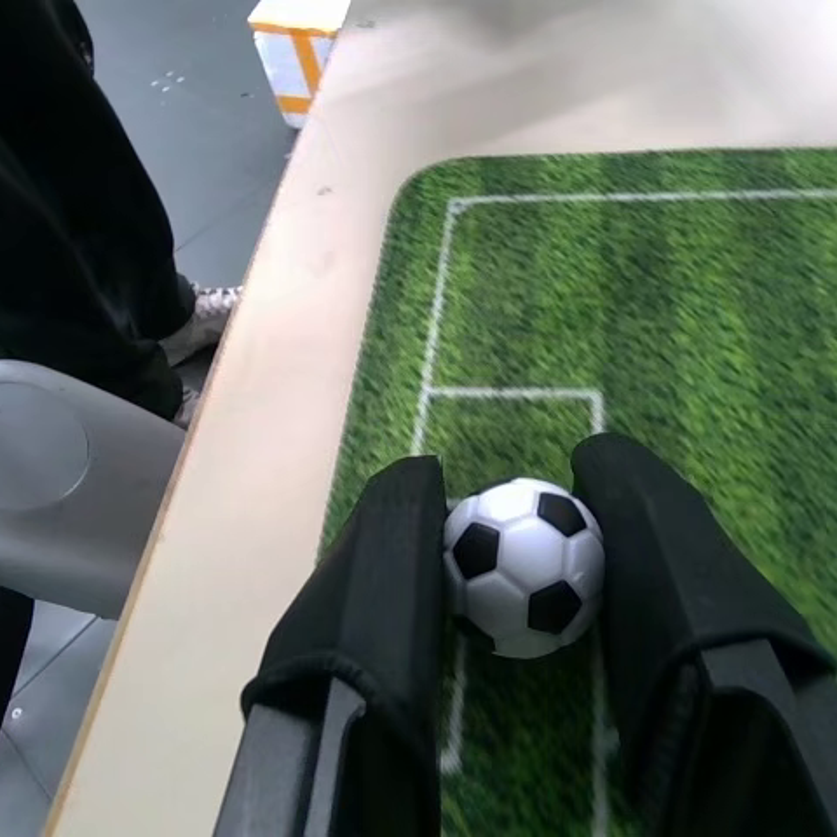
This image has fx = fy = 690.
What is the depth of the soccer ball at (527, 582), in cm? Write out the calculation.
Real size ≈ 2.1 cm
Opposite edges: (514, 480), (537, 657)
Size in the image = √((537 − 514)² + (657 − 480)²) = 178 px
Depth = focal length × real size ÷ size in the image = 690 × 2.1 ÷ 178 = 8.1 cm
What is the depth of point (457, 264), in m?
0.139
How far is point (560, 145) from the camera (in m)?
0.157
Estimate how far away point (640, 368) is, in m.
0.121
